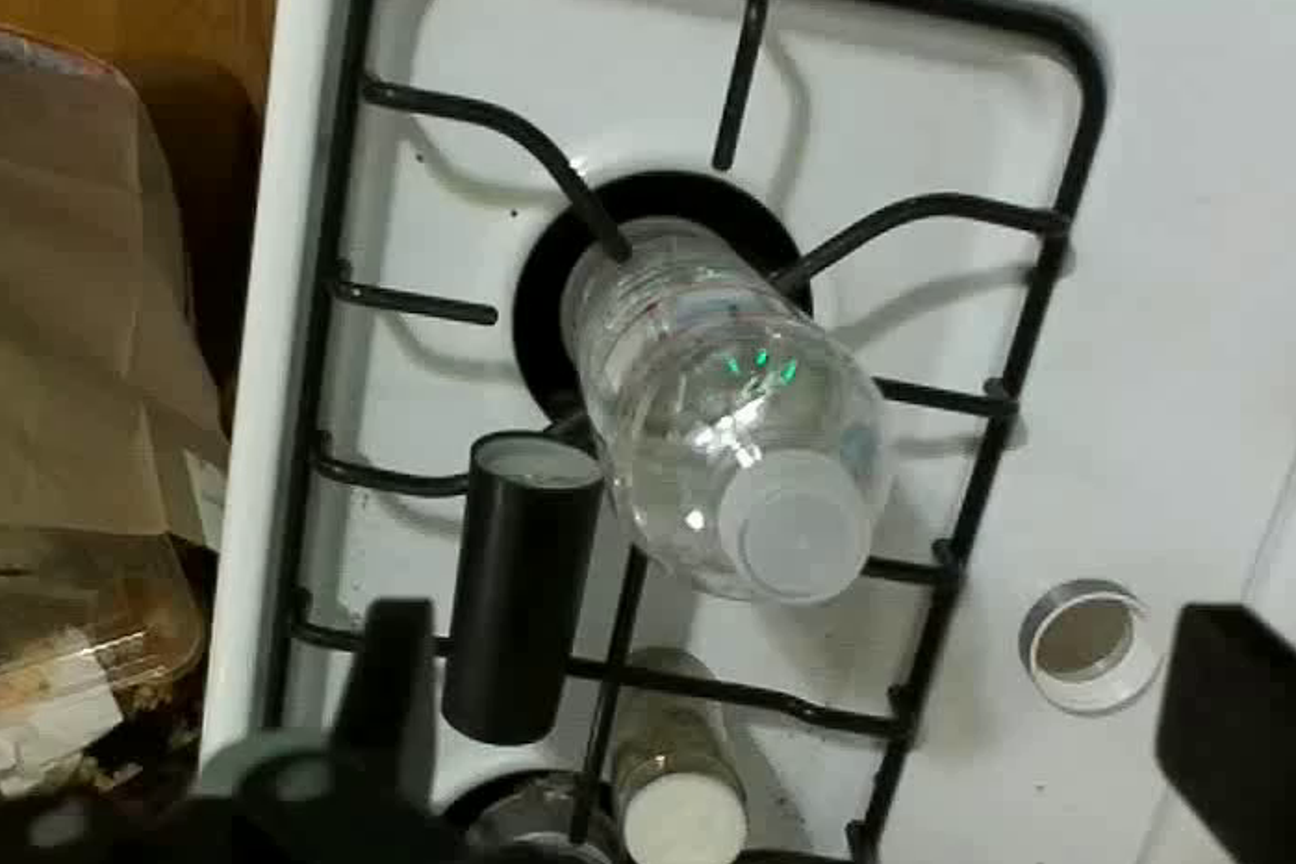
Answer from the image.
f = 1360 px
> What's the distance to the jar from the camera position (cm)? Answer in a sentence.
I'd estimate 42.8 cm.
> The length of the black cylinder is what (cm)? Tell me briefly.
Probably 10.0 cm.
> Would the black cylinder go between two walls 10 cm apart?
Yes
> Not the pixel distance, the real one: how far is the black cylinder at x=521, y=586 from the jar at x=679, y=813 (cm)? Answer in a sentence.
The distance is about 9.1 cm.
